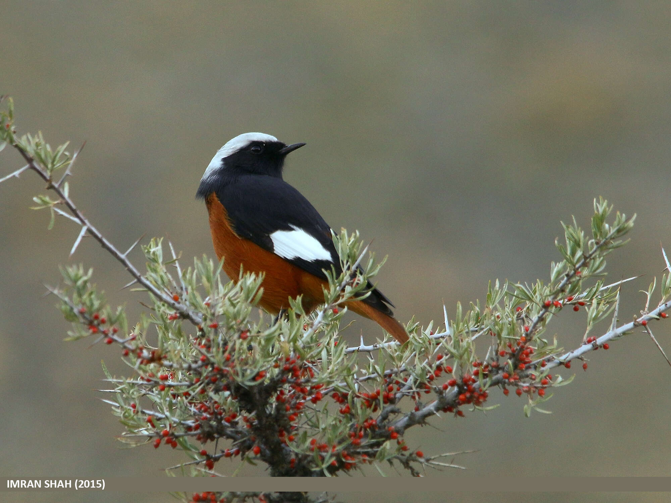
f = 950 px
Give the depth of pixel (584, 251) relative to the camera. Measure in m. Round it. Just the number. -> 0.36
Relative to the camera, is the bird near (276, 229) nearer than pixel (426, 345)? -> no
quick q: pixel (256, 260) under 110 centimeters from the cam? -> yes
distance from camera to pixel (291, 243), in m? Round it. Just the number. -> 0.50
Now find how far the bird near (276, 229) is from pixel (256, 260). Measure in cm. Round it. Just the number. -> 2
